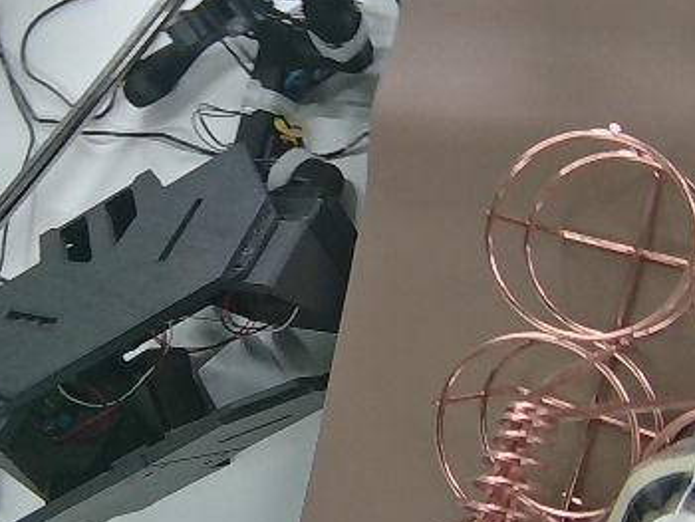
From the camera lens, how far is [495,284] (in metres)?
0.491

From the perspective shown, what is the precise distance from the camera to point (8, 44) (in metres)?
0.765

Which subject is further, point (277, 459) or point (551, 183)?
point (277, 459)

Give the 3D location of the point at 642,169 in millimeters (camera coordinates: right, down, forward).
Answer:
(143, -45, 460)

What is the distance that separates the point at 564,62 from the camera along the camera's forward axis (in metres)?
0.475

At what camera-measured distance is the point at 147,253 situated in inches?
20.99

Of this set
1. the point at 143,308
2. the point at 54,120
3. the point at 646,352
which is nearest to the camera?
the point at 646,352

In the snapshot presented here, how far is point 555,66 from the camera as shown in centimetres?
47.7

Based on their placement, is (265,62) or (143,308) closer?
(143,308)

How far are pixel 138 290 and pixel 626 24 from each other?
0.294 metres

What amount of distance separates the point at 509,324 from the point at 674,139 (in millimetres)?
121

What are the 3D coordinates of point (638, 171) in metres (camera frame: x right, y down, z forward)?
(0.141, -0.044, 0.461)

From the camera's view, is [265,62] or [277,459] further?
[277,459]

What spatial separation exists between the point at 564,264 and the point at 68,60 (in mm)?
454

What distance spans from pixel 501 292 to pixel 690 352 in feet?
0.310

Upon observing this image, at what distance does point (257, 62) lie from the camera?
2.050ft

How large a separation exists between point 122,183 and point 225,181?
0.667ft

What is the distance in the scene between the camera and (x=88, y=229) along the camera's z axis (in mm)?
573

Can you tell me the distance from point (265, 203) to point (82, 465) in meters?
0.197

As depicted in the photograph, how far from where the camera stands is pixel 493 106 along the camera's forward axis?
0.490 m

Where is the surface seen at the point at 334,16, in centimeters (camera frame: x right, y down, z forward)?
(-0.8, -14.7, 55.6)

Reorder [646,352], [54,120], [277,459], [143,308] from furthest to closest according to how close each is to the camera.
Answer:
[54,120], [277,459], [143,308], [646,352]

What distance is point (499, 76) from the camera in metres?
0.488
